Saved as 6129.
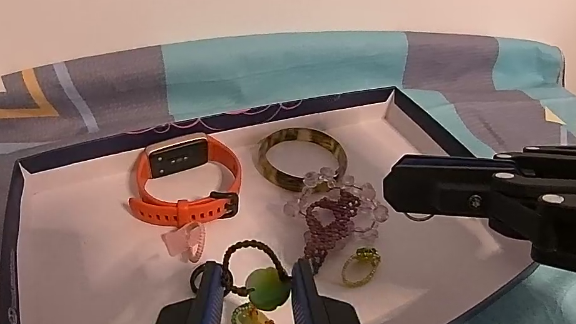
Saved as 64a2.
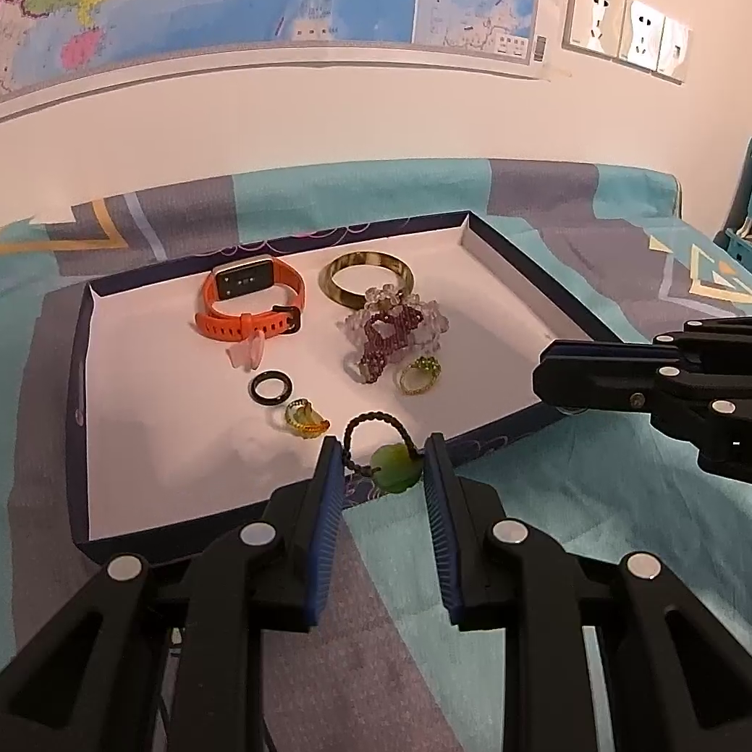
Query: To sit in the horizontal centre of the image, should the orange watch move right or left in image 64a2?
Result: right
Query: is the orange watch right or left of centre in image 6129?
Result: left
